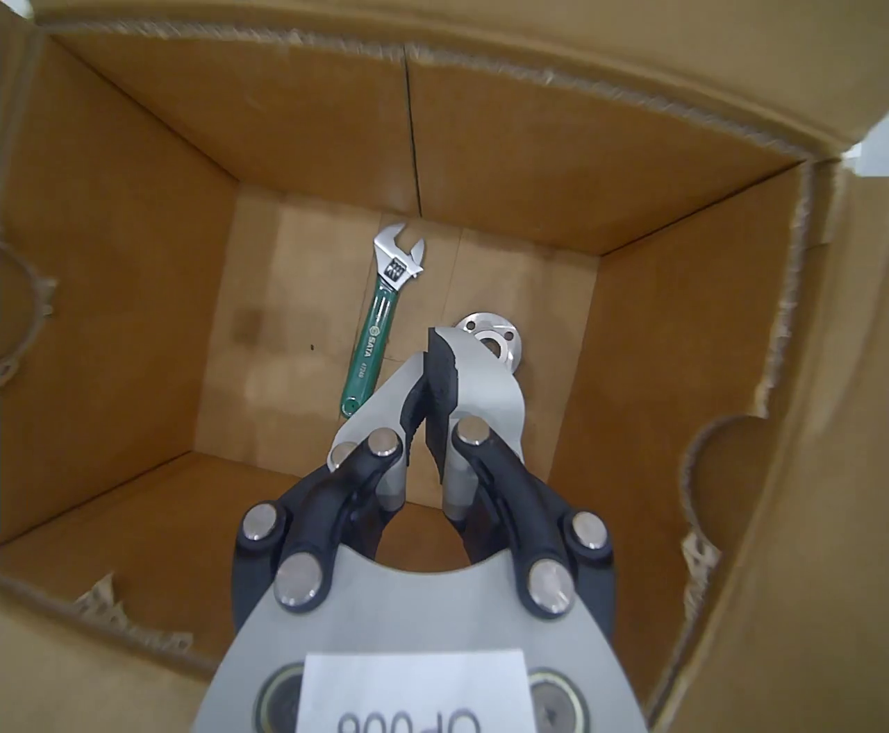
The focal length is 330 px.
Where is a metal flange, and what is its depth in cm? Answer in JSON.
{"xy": [486, 329], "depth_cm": 25.6}
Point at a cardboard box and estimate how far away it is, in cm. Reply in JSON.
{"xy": [555, 139], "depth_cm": 13.0}
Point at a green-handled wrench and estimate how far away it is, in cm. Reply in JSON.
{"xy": [381, 316], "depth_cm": 25.4}
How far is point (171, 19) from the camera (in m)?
0.104
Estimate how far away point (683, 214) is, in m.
0.161
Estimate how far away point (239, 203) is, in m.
0.262
